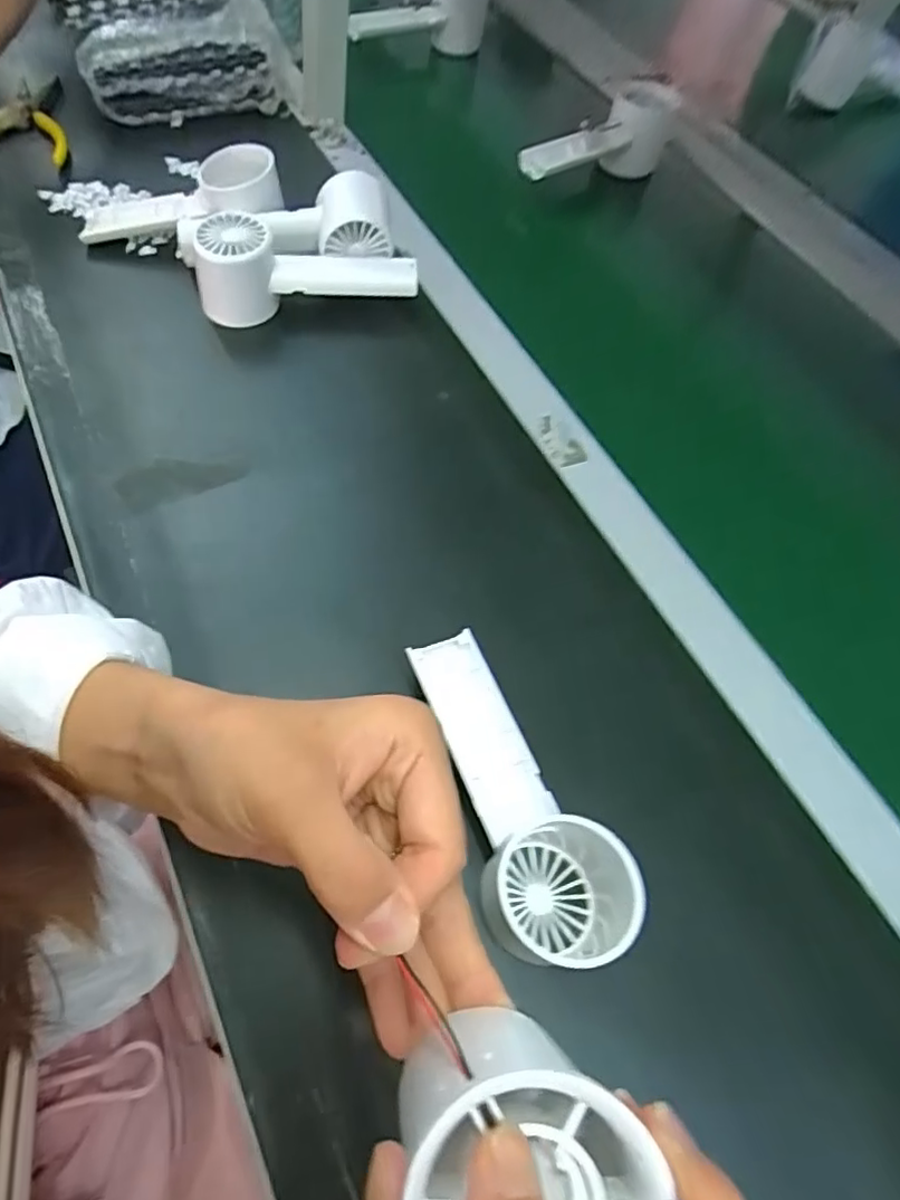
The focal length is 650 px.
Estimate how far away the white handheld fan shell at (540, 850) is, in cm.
30.9
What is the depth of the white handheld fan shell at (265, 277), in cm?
47.8
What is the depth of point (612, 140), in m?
0.54
